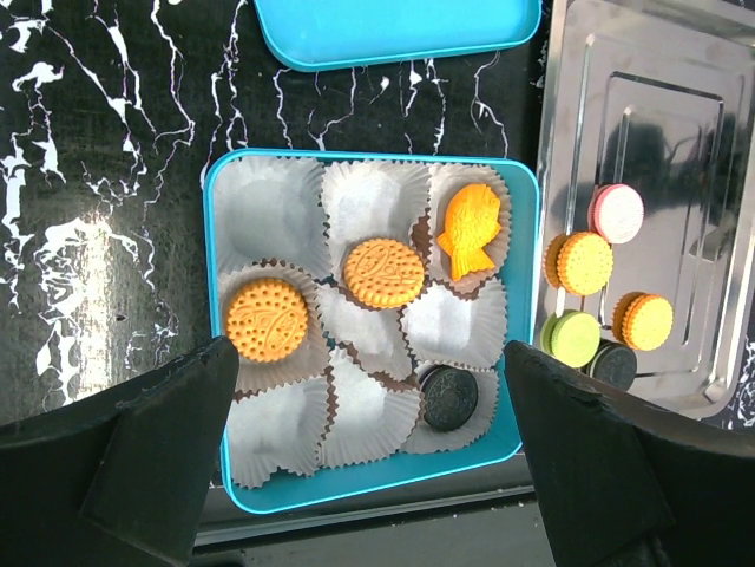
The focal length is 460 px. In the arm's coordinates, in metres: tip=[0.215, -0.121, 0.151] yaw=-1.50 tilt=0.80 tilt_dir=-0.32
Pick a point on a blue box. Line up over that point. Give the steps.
Blue box: at (212, 260)
Where the gripper would land: (296, 291)
Offset right in the picture ~ -0.047 m
Offset up in the picture ~ 0.021 m
Picture right, in the arm's axes = (cos(yaw), sin(yaw)) = (cos(-1.50), sin(-1.50)) = (0.071, -0.997)
Picture up, in the arm's axes = (-sin(yaw), cos(yaw)) = (0.997, 0.071)
Move = offset right * picture right + offset up * picture up = -0.047 * (0.071, -0.997) + 0.021 * (0.997, 0.071) = (0.018, 0.048) m
New position = tip + move = (0.215, -0.121) + (0.018, 0.048) = (0.233, -0.073) m
Length of the move = sqrt(0.018**2 + 0.048**2) = 0.051 m
Lined up before moving (within 0.02 m)? 0.051 >= 0.02, so no
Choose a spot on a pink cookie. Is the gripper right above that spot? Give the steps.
Pink cookie: at (617, 214)
Where the gripper would land: (296, 291)
Offset right in the picture ~ 0.251 m
Offset up in the picture ~ 0.047 m
Picture right, in the arm's axes = (cos(yaw), sin(yaw)) = (cos(-1.50), sin(-1.50)) = (0.071, -0.997)
Picture up, in the arm's axes = (-sin(yaw), cos(yaw)) = (0.997, 0.071)
Move = offset right * picture right + offset up * picture up = 0.251 * (0.071, -0.997) + 0.047 * (0.997, 0.071) = (0.065, -0.247) m
New position = tip + move = (0.215, -0.121) + (0.065, -0.247) = (0.280, -0.368) m
Length of the move = sqrt(0.065**2 + (-0.247)**2) = 0.255 m
Lined up (within 0.02 m)? 0.255 >= 0.02, so no
